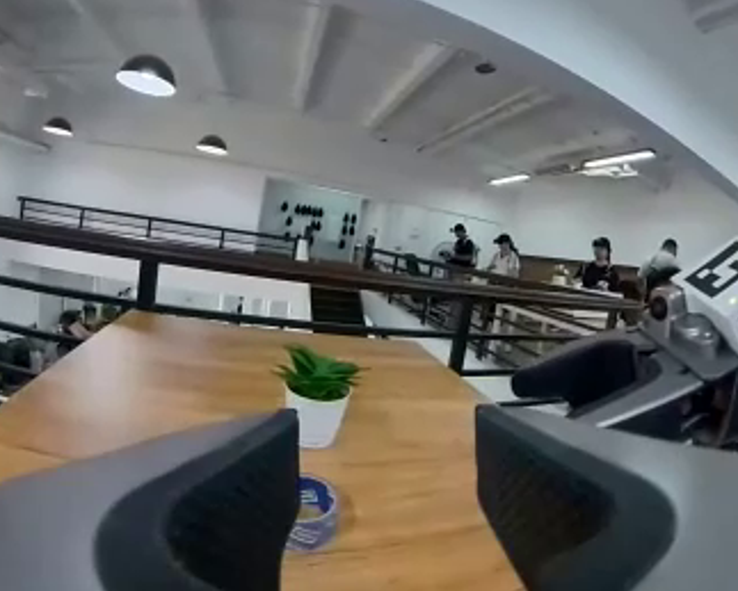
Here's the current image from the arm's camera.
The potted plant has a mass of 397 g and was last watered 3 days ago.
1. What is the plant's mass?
The plant's mass is 397 g.
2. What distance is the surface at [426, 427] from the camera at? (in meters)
0.7 m.
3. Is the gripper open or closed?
It is open.
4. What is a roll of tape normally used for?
It is used for sticking or sealing things together.
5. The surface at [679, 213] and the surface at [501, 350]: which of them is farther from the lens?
The surface at [679, 213].
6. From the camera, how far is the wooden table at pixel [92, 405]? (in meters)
0.5 m.
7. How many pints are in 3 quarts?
6 pints.
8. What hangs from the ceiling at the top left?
Dome-shaped pendant lamps.
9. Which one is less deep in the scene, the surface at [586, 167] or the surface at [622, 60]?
The surface at [622, 60].
